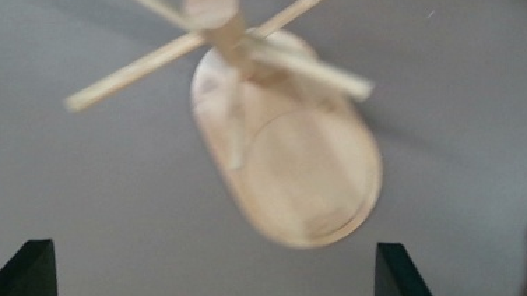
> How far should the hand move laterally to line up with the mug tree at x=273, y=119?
Right by 33 millimetres
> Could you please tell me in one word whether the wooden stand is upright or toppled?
Upright
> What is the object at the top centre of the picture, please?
A wooden mug tree
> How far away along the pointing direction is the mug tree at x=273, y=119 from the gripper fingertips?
Around 354 millimetres
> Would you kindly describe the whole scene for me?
A pale wooden stand with pegs branching from a central post sits on a plain grey surface, seen from above. Its base is a rounded oblong with a circular outline on it. The image is somewhat blurry, and two dark gripper fingers show at the bottom corners.
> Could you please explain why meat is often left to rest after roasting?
Resting helps the meat hold on to its juices when it is carved.
